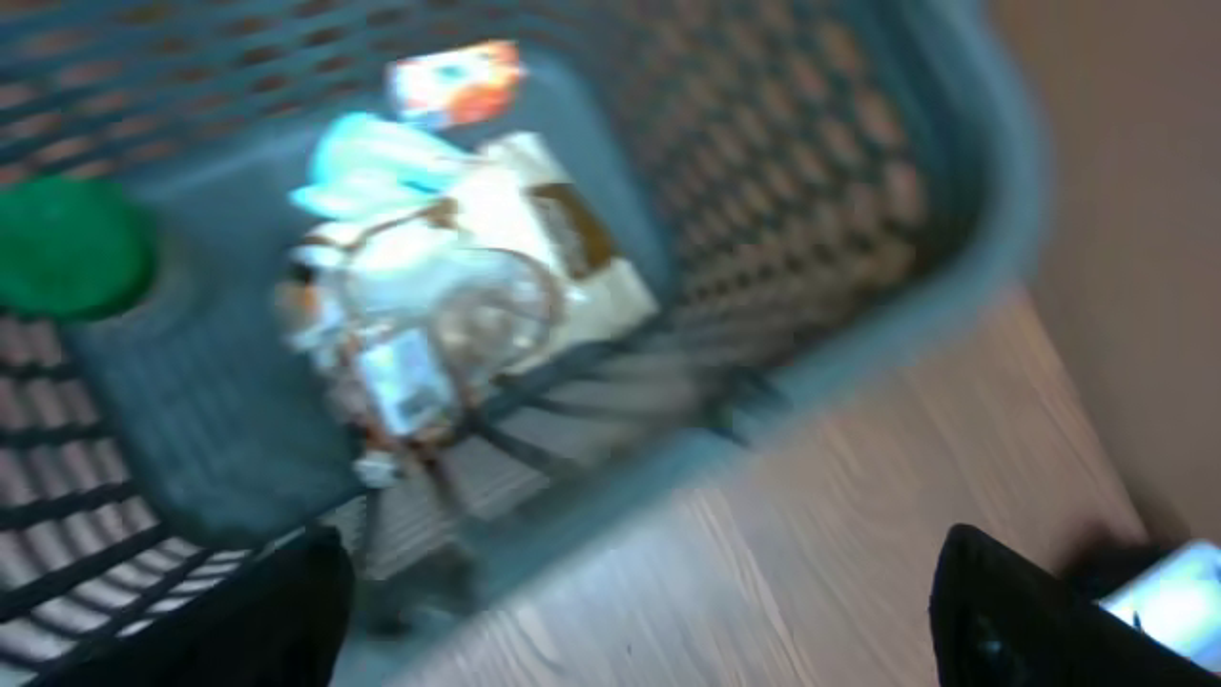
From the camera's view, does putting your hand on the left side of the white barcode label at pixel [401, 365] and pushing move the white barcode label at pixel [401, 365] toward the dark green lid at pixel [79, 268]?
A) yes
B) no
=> B)
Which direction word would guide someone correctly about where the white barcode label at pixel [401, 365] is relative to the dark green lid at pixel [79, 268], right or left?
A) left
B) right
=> B)
